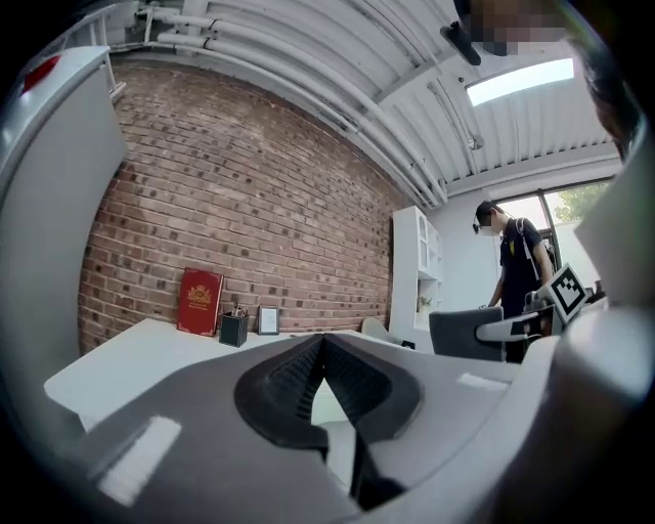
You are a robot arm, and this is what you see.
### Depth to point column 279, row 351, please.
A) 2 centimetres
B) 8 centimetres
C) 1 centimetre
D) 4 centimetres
B) 8 centimetres

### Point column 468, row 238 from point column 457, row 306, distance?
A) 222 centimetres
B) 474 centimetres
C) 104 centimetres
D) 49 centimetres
C) 104 centimetres

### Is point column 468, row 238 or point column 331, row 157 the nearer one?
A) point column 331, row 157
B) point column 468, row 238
A) point column 331, row 157

